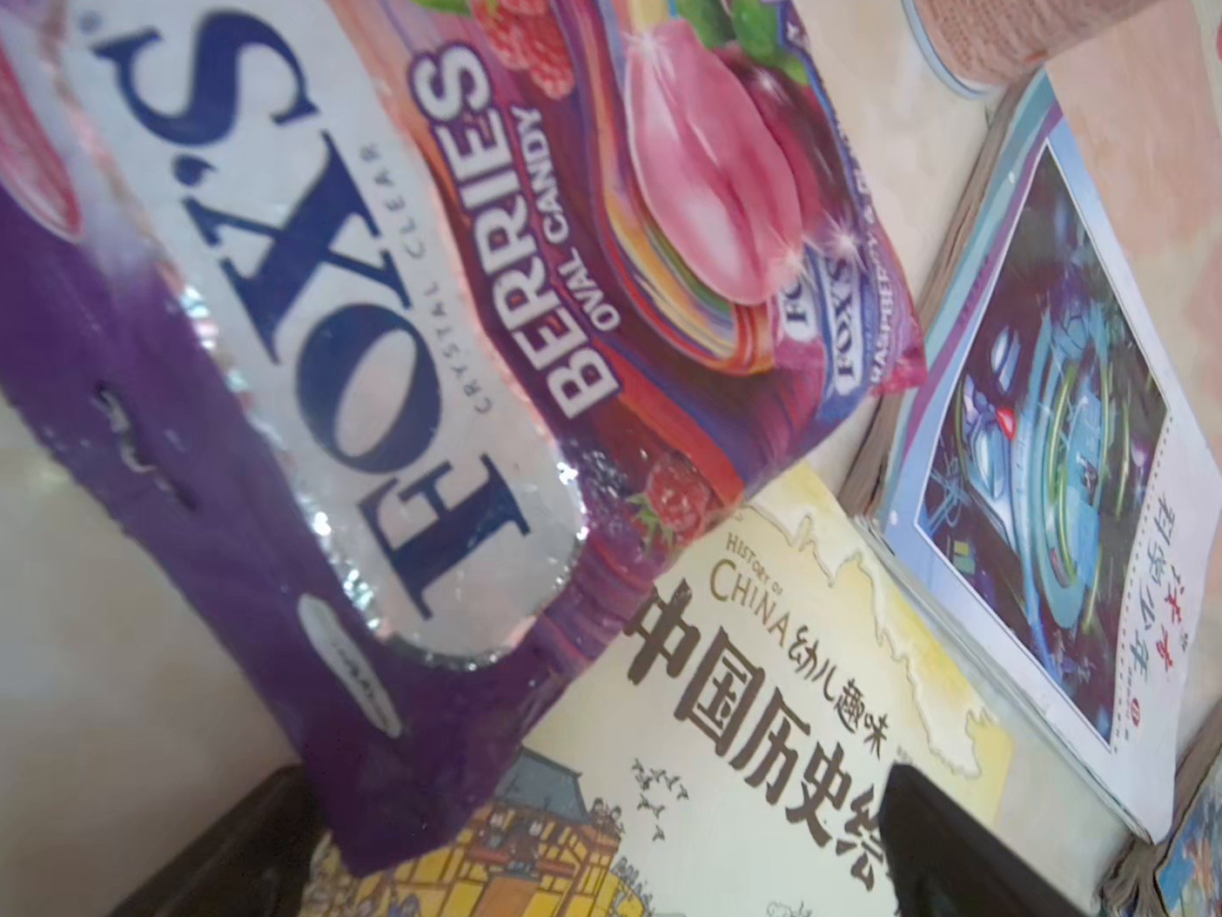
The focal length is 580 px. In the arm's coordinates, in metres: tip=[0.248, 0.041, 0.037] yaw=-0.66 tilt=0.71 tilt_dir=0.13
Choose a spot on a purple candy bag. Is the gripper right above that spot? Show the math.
Purple candy bag: at (315, 309)
Where the gripper would land: (532, 729)
Offset right in the image ~ -0.042 m
Offset up in the image ~ 0.069 m
Image right, in the arm's axes = (cos(yaw), sin(yaw)) = (cos(-0.66), sin(-0.66)) = (0.790, -0.613)
Image up, in the arm's axes = (-sin(yaw), cos(yaw)) = (0.613, 0.790)
Move = offset right * image right + offset up * image up = -0.042 * (0.790, -0.613) + 0.069 * (0.613, 0.790) = (0.009, 0.080) m
New position = tip + move = (0.248, 0.041) + (0.009, 0.080) = (0.257, 0.121) m
Length of the move = sqrt(0.009**2 + 0.080**2) = 0.081 m
Lined up (within 0.02 m)? 0.081 >= 0.02, so no
